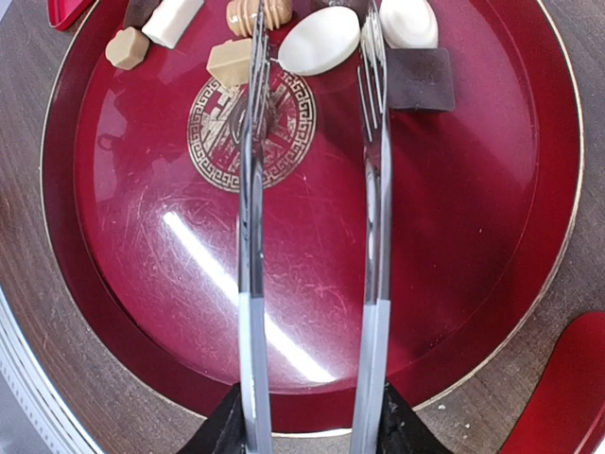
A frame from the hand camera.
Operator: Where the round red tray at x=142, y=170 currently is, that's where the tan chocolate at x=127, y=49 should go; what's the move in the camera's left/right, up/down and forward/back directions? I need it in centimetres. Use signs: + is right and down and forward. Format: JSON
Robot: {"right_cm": 1.1, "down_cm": 7.2, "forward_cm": 1.9}
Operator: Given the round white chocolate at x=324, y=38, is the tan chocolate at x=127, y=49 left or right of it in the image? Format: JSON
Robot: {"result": "left"}
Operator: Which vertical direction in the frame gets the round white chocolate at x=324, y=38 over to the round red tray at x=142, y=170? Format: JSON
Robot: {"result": "down"}
